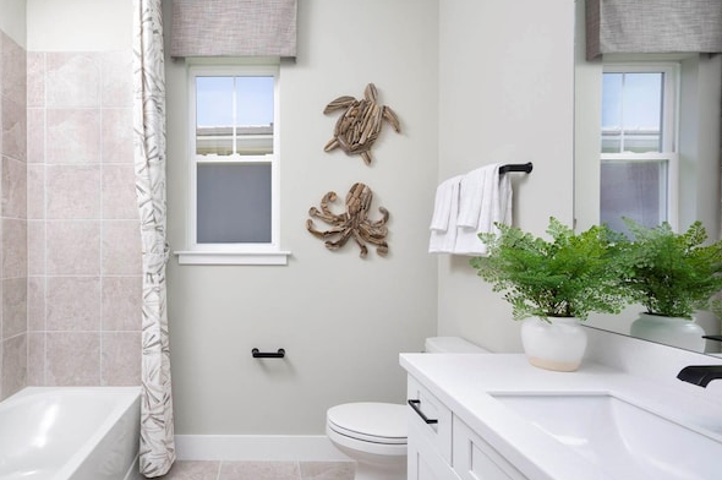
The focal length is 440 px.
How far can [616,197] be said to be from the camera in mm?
1139

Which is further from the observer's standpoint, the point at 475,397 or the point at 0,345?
the point at 0,345

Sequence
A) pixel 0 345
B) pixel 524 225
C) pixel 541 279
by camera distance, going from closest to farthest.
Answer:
pixel 541 279, pixel 524 225, pixel 0 345

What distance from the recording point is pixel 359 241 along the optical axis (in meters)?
2.46

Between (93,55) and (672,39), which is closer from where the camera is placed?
(672,39)

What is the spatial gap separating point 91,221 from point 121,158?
383 millimetres

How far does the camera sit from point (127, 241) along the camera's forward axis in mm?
2445

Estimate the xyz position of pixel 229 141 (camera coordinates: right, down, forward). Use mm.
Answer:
(-770, -576, 2569)

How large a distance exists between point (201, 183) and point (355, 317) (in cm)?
119

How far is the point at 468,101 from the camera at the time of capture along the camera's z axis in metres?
2.11

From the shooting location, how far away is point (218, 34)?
94.6 inches

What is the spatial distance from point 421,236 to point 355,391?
37.7 inches

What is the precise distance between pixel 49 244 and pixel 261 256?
115 cm

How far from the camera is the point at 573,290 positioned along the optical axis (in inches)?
41.8

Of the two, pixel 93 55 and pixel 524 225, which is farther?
pixel 93 55

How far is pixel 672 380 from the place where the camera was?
971mm

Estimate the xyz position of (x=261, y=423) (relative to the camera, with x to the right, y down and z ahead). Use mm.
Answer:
(-559, 1028, 2442)

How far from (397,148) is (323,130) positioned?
1.40 ft

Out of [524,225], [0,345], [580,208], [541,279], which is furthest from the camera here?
[0,345]

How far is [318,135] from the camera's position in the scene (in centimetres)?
246

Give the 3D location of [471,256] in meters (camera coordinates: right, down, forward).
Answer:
(0.51, 0.08, 2.01)

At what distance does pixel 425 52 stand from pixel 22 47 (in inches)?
86.0

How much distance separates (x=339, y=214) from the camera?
246cm
